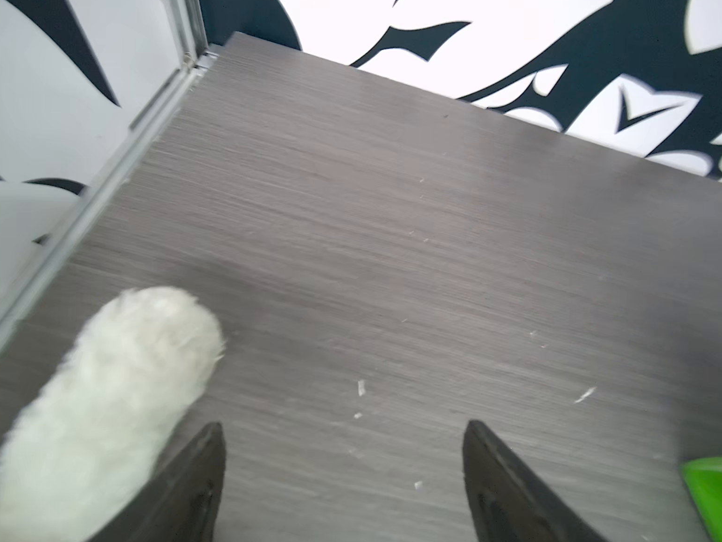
Looking at this photo, is the spot at (199,267) farther from the camera than the spot at (487,502)? Answer yes or no.
Answer:
yes
From the camera, how far is the spot at (593,122)? Give it in mm. Just the number.
Answer:
458
closer one? the spot at (76,139) / the spot at (414,499)
Answer:
spot at (414,499)
What distance is the spot at (407,230) from the camera at? Give it in mm. Just the number.
Answer:
314
Give an estimate of the distance between the spot at (81,395) and the spot at (407,230). Give it in mm. Just the number.
Answer:
265
